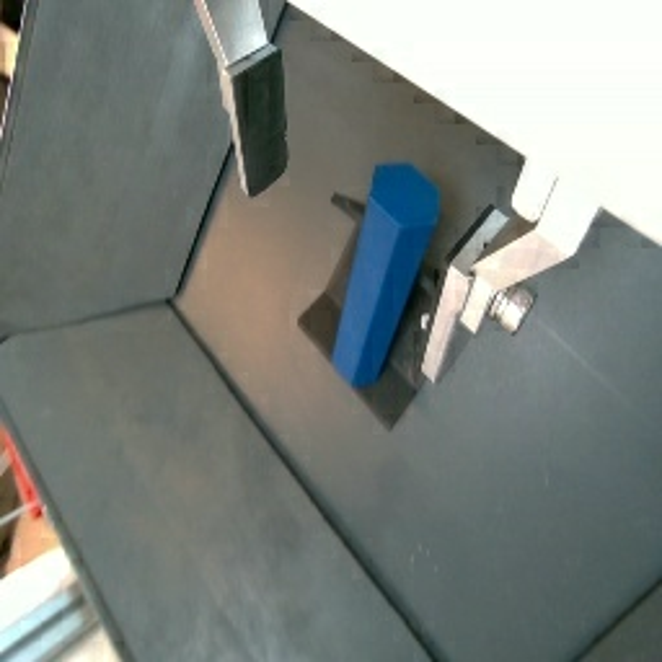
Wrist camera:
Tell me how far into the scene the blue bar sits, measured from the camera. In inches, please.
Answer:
10 inches
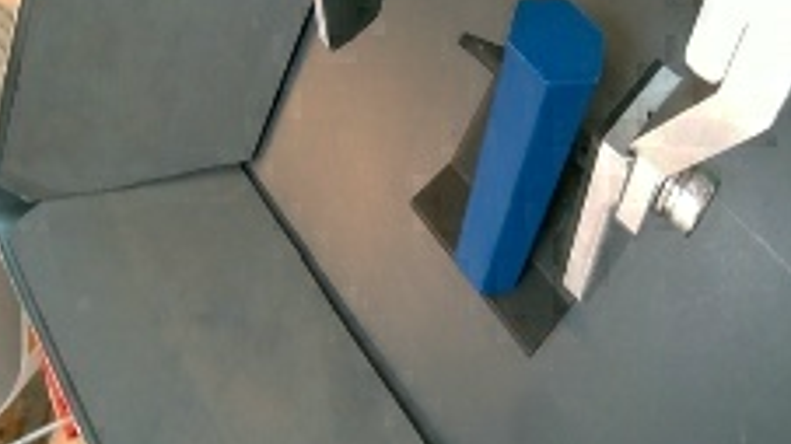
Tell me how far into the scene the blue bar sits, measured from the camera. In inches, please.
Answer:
10 inches
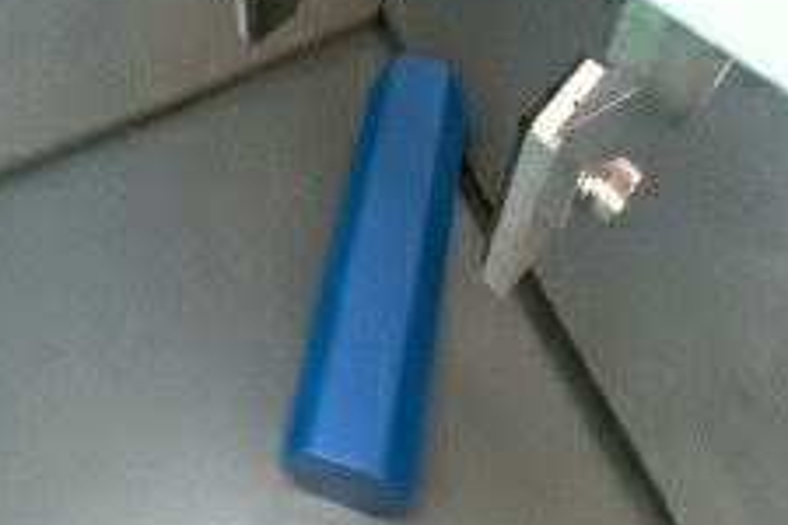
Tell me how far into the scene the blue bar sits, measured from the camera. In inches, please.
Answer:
7 inches
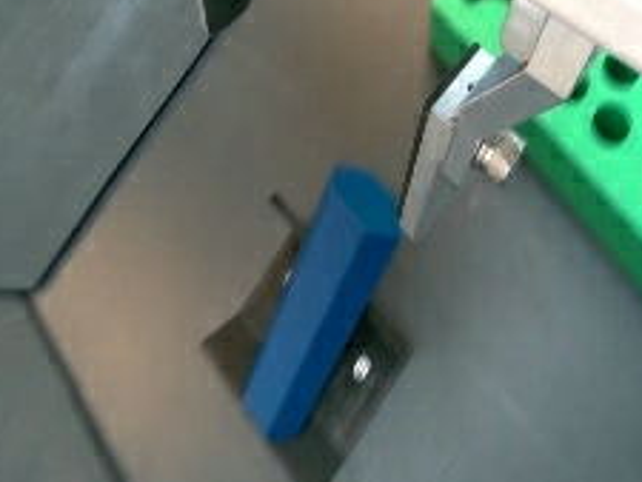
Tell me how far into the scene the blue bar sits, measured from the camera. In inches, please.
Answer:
9 inches
